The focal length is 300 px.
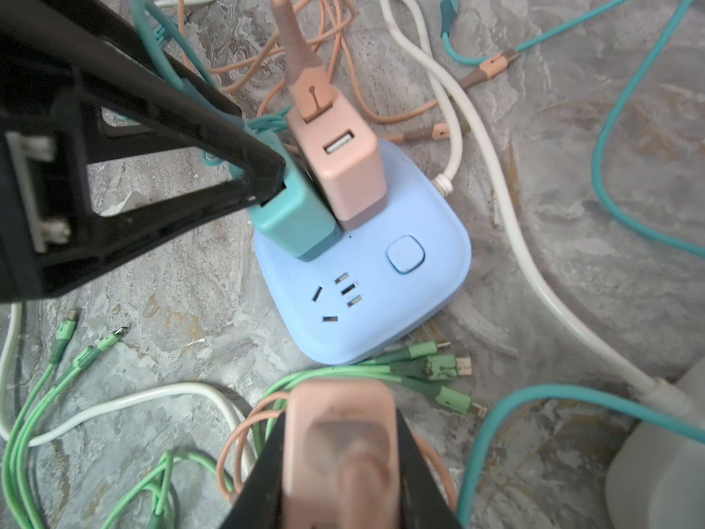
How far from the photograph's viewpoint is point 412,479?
6.8cm

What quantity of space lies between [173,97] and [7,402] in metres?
0.296

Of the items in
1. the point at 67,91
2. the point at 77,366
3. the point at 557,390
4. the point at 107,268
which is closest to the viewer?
the point at 67,91

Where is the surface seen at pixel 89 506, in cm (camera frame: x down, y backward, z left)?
(14.3, -17.5, 16.6)

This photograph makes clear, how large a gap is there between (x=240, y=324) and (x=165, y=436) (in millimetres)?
79

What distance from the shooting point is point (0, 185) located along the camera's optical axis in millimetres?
56

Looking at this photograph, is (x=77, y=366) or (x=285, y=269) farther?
(x=77, y=366)

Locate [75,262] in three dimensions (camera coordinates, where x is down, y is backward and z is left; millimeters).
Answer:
(-1, -77, 78)

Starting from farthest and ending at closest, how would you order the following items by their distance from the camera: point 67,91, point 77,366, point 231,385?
point 77,366 → point 231,385 → point 67,91

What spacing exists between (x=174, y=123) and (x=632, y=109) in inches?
8.70

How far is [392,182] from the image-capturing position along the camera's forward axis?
150mm

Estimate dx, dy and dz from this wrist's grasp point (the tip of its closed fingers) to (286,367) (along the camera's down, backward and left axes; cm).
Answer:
(0.8, -7.7, 3.1)

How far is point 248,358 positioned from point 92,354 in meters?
0.128

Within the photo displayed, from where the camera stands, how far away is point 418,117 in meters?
0.196

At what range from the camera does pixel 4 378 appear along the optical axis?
0.215 meters

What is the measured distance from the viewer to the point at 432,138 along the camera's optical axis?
19.0 centimetres

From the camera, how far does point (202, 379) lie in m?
0.182

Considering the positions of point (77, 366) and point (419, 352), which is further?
point (77, 366)

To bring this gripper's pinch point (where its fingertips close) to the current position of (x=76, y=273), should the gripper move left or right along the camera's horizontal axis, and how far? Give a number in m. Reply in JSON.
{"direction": "left", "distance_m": 0.070}

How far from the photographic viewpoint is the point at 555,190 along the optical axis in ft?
0.543

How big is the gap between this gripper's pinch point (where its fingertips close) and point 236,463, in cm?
7.6

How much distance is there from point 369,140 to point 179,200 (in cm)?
7.0

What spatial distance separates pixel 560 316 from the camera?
0.146m

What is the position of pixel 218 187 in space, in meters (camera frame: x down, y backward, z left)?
(-0.026, -0.103, 0.049)

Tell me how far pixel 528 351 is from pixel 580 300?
0.033m

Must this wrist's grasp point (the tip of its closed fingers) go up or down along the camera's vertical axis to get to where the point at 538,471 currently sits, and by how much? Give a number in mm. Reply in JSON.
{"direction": "down", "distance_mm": 35}

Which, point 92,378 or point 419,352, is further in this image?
point 92,378
